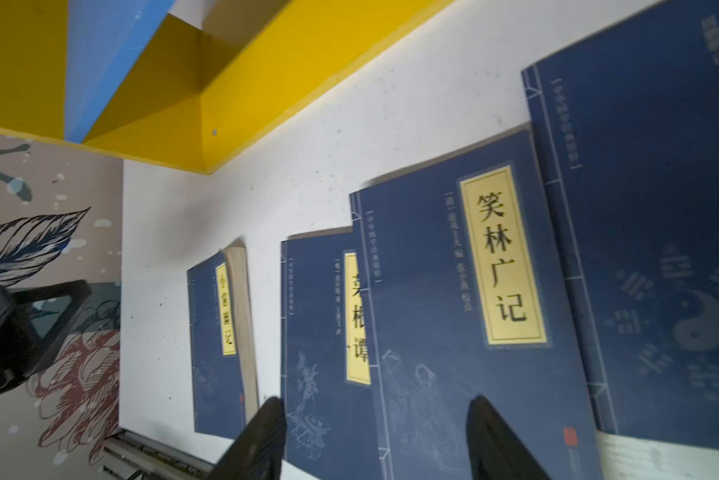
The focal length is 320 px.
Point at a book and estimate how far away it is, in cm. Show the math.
Location: (466, 309)
Edges: (369, 357), (571, 321)
Size in pixels = sqrt((571 - 369)^2 + (357 - 321)^2) = 205 px
True size ≈ 12.7 cm
Depth = focal length * true size / size in pixels = 320 * 12.7 / 205 = 19.8 cm
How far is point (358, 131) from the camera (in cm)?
27.6
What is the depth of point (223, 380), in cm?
35.2
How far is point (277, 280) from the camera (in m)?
0.327
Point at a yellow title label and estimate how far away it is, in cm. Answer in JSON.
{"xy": [354, 325], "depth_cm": 25.1}
